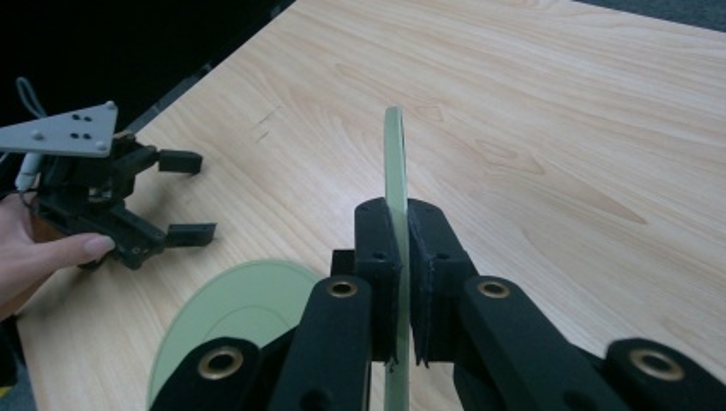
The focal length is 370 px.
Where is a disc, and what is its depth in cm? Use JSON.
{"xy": [249, 305], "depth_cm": 28.4}
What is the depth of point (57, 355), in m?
0.33
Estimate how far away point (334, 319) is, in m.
0.06
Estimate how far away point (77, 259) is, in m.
0.28
